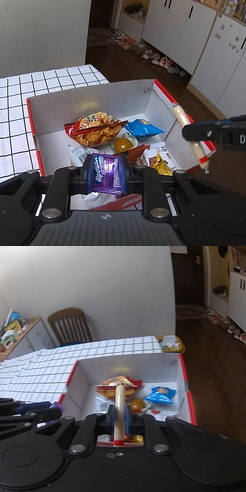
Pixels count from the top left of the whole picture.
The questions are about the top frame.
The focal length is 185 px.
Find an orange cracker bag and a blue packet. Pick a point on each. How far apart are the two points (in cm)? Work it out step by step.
Orange cracker bag: pixel (97, 130), depth: about 32.7 cm
Blue packet: pixel (142, 128), depth: about 37.0 cm
Offset across the image: about 9.0 cm
Depth offset = 37.0 - 32.7 = 4.3 cm
Distance = sqrt(offset across the image^2 + depth offset^2) = sqrt(9.0^2 + 4.3^2) = 10.0 cm
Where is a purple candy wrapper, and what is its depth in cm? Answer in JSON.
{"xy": [106, 175], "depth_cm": 12.0}
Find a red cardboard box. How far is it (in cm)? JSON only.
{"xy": [34, 140], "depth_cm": 25.3}
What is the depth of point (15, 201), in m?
0.062
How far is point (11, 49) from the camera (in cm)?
103.5
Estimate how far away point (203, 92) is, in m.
1.780
